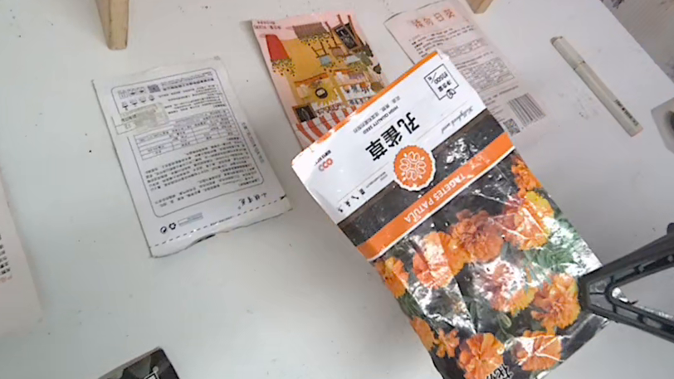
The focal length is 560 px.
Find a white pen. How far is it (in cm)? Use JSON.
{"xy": [566, 50], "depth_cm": 63.0}
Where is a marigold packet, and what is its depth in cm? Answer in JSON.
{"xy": [422, 181], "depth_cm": 30.7}
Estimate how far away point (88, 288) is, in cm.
35.5
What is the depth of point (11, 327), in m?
0.327
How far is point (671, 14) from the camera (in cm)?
73.6
